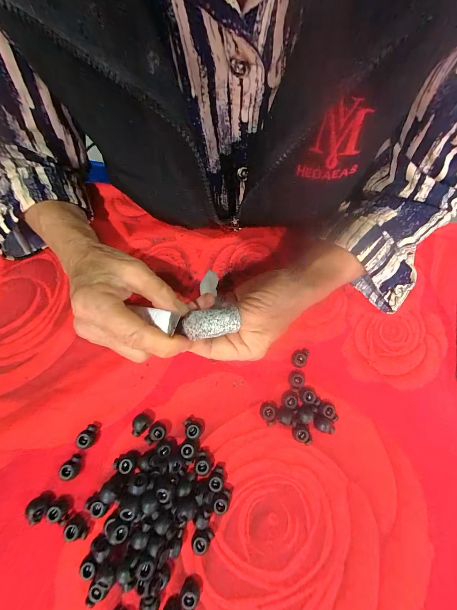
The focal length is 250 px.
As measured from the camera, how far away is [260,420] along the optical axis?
24.4cm

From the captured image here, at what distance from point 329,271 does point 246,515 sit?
0.752 ft

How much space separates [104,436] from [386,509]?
261mm

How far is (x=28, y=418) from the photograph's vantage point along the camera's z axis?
0.23 meters

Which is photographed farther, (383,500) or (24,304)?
(24,304)

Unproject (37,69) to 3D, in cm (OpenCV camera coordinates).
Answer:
(-14.1, -17.3, 18.6)

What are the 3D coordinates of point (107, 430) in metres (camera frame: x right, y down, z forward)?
(-0.113, 0.117, 0.236)

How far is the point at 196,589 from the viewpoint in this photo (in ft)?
0.67

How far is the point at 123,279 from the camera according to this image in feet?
0.63

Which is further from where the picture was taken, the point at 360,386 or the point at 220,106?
the point at 360,386

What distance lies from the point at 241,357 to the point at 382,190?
224 millimetres

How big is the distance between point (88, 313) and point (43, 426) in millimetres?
146

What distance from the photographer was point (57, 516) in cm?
20.8

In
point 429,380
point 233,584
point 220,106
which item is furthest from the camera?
point 429,380

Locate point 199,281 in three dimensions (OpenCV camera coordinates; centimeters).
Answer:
(-3.2, -2.6, 27.8)

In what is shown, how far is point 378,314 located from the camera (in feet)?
0.89

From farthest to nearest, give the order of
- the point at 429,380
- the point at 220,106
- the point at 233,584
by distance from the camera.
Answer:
the point at 429,380, the point at 233,584, the point at 220,106

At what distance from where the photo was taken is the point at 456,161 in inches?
8.30

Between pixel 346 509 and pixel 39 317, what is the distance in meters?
0.34

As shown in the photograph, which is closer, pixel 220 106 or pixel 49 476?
pixel 220 106

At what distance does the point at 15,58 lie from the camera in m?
0.17

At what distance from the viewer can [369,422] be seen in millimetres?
244

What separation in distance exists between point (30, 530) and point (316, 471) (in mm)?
251
